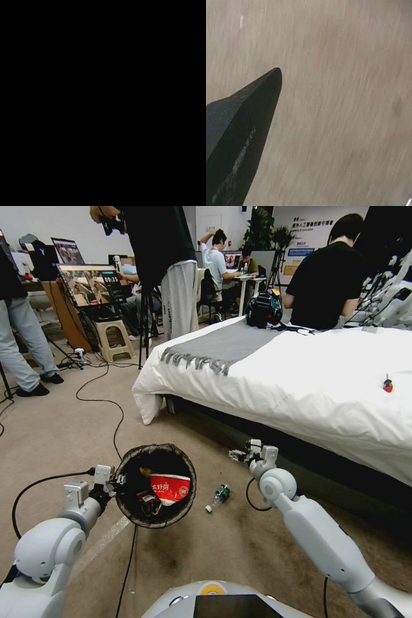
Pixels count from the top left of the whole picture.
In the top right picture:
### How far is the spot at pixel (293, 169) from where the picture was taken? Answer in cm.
About 41.3 cm from the camera.

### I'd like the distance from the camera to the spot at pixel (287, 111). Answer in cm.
The camera is 44.8 cm from the spot at pixel (287, 111).

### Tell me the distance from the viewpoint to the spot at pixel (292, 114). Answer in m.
That's 0.442 m.

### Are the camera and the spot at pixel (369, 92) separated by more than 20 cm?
Yes

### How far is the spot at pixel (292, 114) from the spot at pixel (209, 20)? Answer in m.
Approximately 0.261 m.

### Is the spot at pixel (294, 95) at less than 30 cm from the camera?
No

